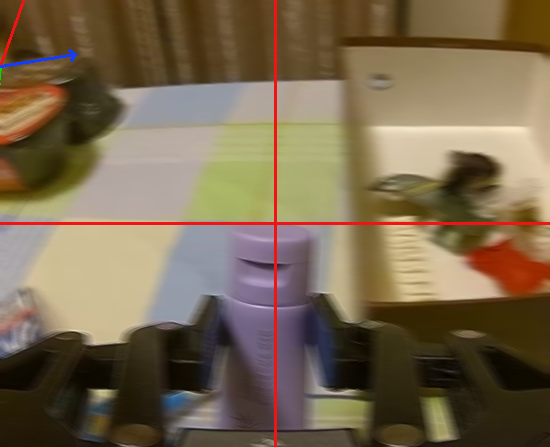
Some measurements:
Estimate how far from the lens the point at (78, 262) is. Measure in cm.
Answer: ~41 cm
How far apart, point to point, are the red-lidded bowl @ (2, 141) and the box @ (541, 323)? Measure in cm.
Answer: ~50 cm
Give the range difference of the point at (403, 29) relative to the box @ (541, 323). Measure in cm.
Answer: ~113 cm
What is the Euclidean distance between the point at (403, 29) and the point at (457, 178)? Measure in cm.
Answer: ~114 cm
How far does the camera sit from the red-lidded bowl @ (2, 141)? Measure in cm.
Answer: ~41 cm
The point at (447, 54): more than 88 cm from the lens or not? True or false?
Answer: false
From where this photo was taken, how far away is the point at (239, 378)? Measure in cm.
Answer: ~13 cm
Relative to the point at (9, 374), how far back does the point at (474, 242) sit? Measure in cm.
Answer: ~31 cm
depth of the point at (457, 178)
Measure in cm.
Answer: ~41 cm
